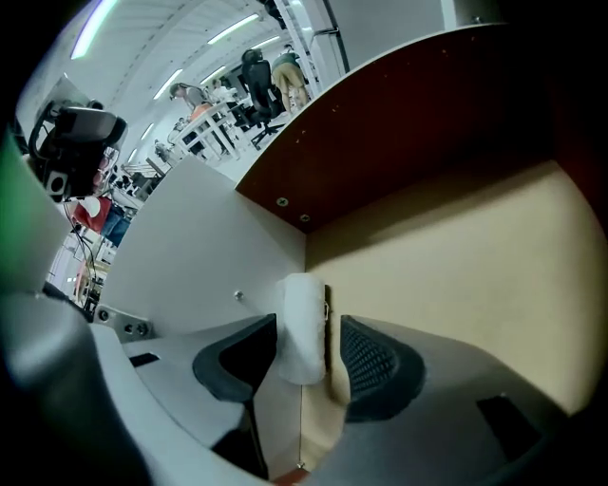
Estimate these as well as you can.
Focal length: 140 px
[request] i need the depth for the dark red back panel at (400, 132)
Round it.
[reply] The range from the camera to the dark red back panel at (400, 132) is 8 centimeters.
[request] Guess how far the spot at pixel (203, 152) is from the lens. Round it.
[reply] The depth of the spot at pixel (203, 152) is 228 centimeters.
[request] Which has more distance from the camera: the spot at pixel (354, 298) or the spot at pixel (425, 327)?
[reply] Between the spot at pixel (425, 327) and the spot at pixel (354, 298), the object deeper in the scene is the spot at pixel (354, 298).
